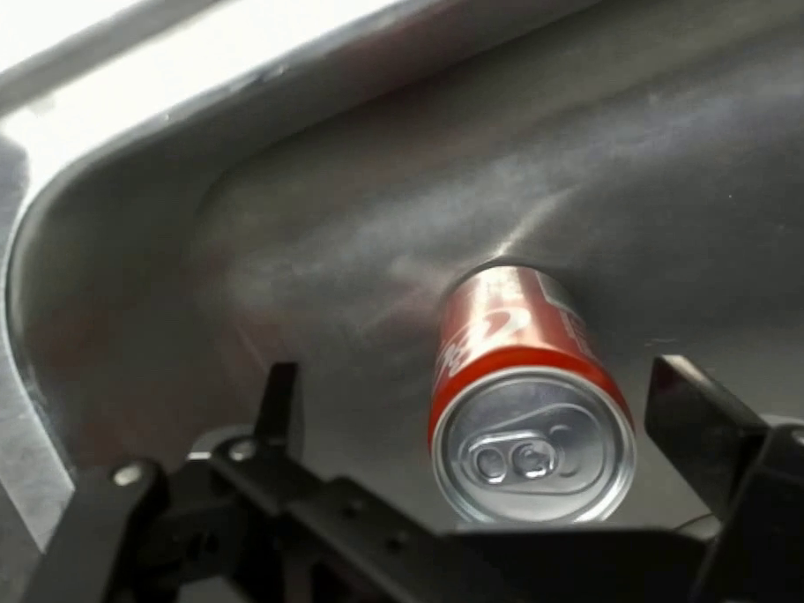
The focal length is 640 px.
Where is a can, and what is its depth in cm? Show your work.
Position in the image: (530, 433)
Edge pixels: (433, 394), (621, 394)
Apparent size = 621 − 433 = 188 px
Physical size ≈ 5.0 cm
Distance from the camera = focal length × physical size / apparent size = 640 × 5.0 / 188 = 17.0 cm
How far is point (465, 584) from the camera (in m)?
0.08
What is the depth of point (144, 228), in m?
0.20
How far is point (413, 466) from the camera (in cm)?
29.9
